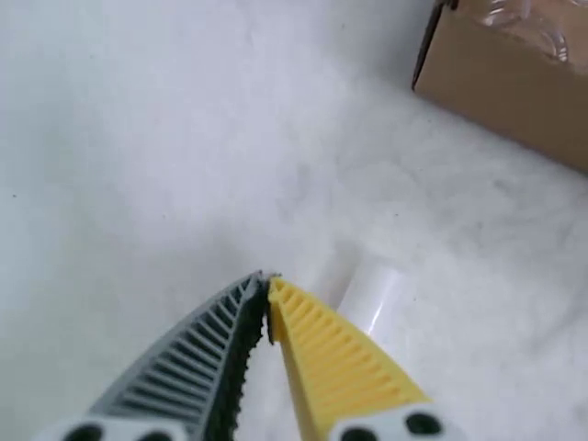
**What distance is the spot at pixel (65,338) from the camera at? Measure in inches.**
That's 7.4 in.

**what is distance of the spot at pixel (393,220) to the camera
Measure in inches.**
It's 6.7 in away.

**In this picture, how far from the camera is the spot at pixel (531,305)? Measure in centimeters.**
The camera is 15.5 cm from the spot at pixel (531,305).

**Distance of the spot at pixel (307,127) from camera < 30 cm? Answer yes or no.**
yes

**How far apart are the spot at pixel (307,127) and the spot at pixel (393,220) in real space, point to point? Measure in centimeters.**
About 5.6 cm, straight-line.

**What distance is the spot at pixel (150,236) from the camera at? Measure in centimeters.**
Roughly 19.1 cm.

